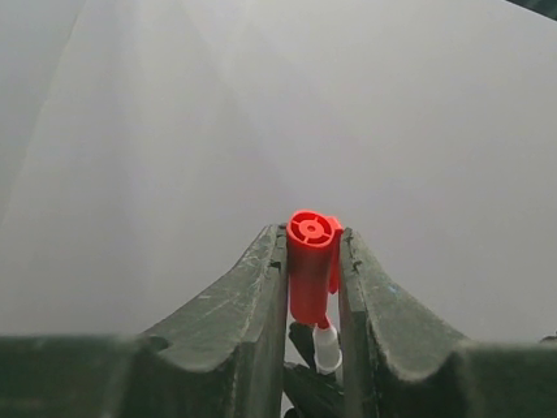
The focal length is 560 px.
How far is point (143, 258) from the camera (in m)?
0.78
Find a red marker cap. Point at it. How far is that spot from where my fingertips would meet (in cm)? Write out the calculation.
Where the fingertips would meet: pixel (311, 239), depth: about 14.9 cm
Red marker cap: pixel (312, 231), depth: about 13.2 cm
Ahead = object depth - fingertip depth = 13.2 - 14.9 = -1.7 cm
Right of the fingertips: about 0.1 cm
Down from the fingertips: about -0.4 cm
Straight-line distance = sqrt(ahead^2 + right^2 + down^2) = sqrt((-1.7)^2 + 0.1^2 + (-0.4)^2) = 1.7 cm
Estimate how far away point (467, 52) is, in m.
0.79
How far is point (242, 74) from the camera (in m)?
0.80
